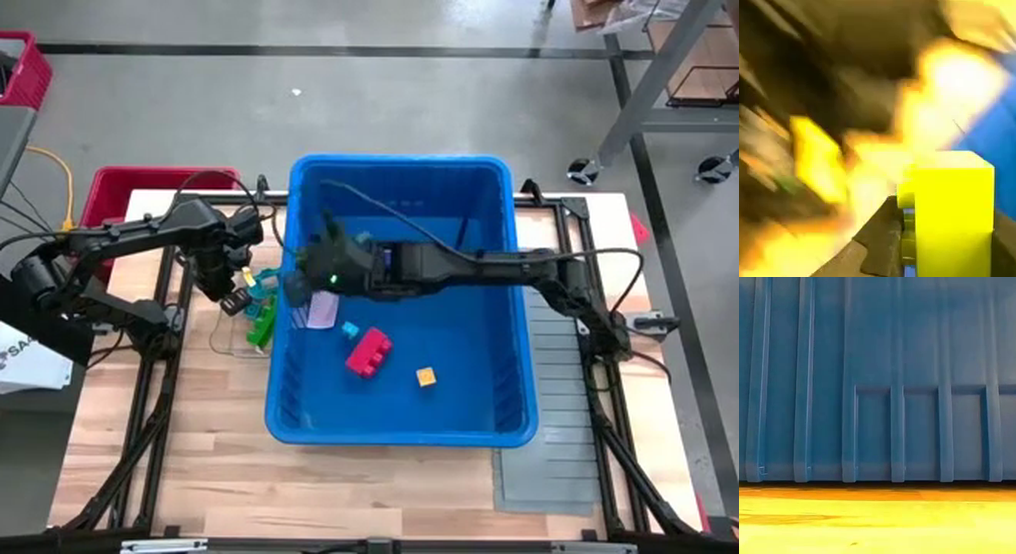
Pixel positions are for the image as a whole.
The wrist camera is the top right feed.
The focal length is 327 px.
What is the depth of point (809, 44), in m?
0.19
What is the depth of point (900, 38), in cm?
19.1
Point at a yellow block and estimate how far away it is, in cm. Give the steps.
Pixel: (953, 214)
Endpoints: (903, 219), (994, 219)
Apparent size = 994 - 903 = 91 px
True size ≈ 2.4 cm
Distance = focal length · true size / apparent size = 327 · 2.4 / 91 = 8.6 cm
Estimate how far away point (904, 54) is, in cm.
19.6
